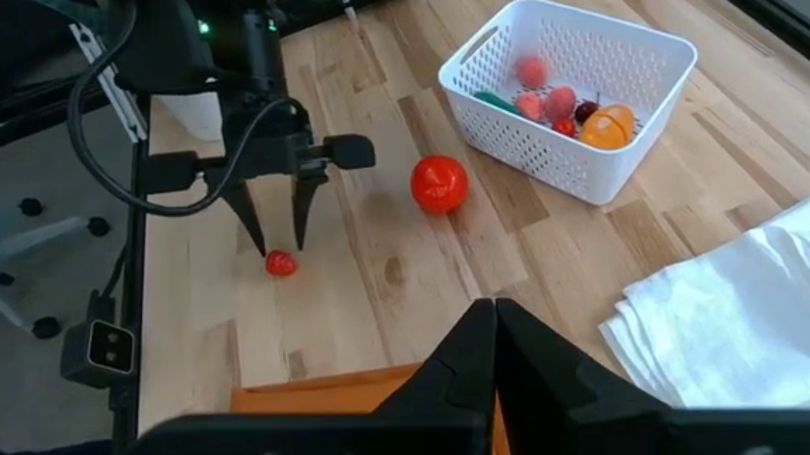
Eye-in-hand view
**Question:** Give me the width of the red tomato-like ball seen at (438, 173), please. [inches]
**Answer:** 2.0 inches

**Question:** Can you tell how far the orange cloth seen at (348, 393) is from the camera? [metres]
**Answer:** 0.361 metres

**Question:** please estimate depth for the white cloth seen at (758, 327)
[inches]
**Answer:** 13.1 inches

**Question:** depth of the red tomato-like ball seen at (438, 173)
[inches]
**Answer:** 16.6 inches

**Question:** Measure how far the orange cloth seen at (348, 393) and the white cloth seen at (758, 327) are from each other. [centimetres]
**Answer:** 31.4 centimetres

